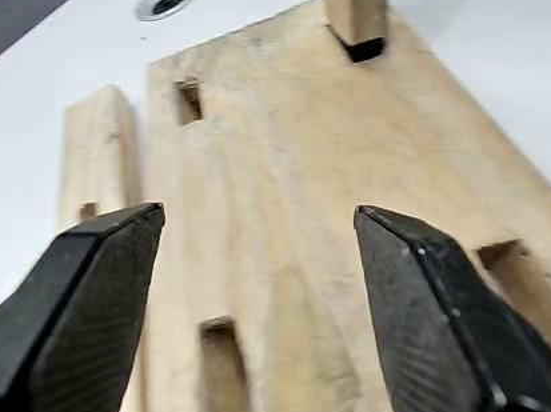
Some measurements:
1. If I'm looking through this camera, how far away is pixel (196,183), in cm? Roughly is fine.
Estimated at 16 cm.
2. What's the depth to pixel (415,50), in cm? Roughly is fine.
That's 18 cm.
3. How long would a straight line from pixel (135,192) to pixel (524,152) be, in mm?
I get 168 mm.
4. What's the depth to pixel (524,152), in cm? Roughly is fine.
About 15 cm.
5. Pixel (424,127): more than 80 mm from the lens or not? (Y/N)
Y
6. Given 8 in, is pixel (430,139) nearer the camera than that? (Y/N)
Y
